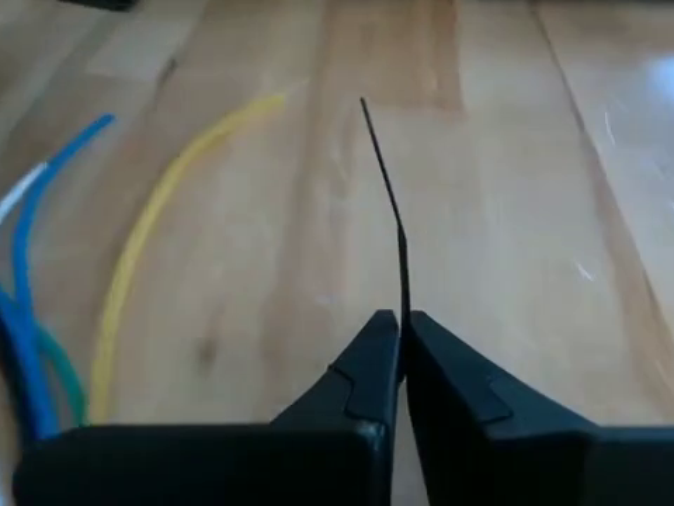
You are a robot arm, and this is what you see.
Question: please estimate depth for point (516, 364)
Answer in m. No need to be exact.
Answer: Depth: 0.11 metres.

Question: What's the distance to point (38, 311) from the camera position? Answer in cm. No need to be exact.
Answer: That's 12 centimetres.

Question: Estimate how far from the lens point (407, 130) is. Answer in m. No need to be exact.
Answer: About 0.17 metres.

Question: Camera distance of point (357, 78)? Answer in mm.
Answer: Around 190 millimetres.

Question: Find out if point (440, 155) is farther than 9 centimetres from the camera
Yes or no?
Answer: Yes.

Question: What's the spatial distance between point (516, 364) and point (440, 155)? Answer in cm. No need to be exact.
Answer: Close to 8 centimetres.

